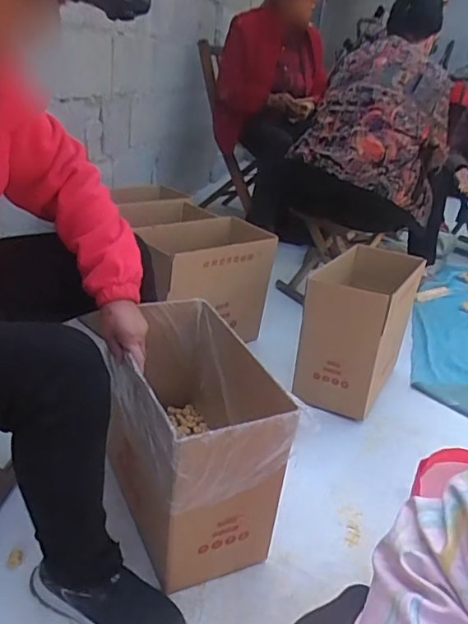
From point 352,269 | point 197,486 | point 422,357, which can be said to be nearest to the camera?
point 197,486

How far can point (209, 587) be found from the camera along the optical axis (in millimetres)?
821

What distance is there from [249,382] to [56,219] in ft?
1.361

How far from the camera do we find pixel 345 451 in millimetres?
1178

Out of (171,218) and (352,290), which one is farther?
(171,218)

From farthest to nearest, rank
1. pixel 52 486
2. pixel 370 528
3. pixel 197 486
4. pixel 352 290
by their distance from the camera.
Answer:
pixel 352 290, pixel 370 528, pixel 197 486, pixel 52 486

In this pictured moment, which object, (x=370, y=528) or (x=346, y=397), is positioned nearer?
(x=370, y=528)

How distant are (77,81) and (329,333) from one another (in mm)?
1141

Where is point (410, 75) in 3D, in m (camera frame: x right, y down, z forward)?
(0.514, -0.688, 1.658)

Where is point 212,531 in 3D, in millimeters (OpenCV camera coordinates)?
(-32, 334, 791)

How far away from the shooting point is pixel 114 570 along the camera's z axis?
2.436 ft

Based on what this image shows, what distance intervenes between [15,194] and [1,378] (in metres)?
0.358

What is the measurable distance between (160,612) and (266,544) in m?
0.203

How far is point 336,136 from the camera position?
1.725 metres

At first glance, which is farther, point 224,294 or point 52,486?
point 224,294

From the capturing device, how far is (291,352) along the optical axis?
1678 mm

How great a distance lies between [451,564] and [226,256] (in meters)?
1.177

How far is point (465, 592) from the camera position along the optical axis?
24.3cm

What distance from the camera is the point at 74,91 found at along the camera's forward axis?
172.4cm

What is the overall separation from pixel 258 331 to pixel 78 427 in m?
1.059

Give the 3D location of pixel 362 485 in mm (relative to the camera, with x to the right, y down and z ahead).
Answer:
(268, 363, 1100)

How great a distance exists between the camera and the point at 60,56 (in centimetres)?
161.4

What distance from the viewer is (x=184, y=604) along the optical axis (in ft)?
2.618
